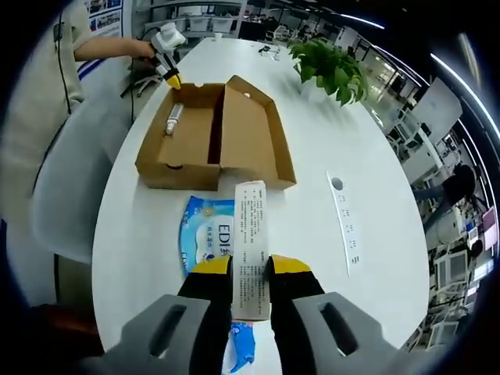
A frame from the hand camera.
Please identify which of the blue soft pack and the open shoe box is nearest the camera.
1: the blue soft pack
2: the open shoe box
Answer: 1
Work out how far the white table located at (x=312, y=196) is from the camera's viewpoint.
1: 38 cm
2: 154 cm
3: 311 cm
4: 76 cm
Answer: 1
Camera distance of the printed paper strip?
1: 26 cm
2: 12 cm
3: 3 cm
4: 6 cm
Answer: 2
